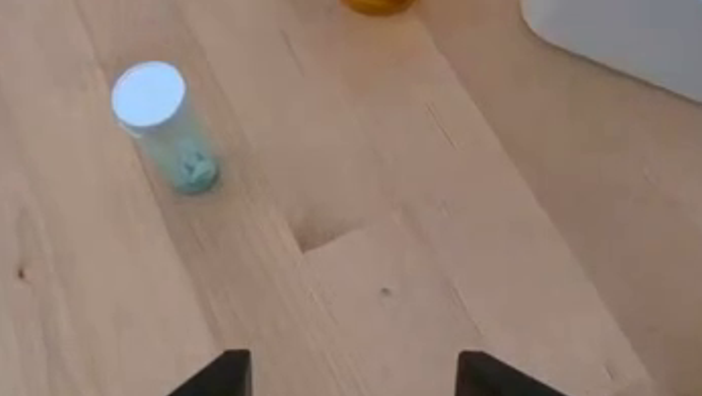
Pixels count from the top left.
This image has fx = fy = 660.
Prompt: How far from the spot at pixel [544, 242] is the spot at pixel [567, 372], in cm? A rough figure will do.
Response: 5 centimetres

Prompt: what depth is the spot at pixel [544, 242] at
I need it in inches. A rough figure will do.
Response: 10 inches

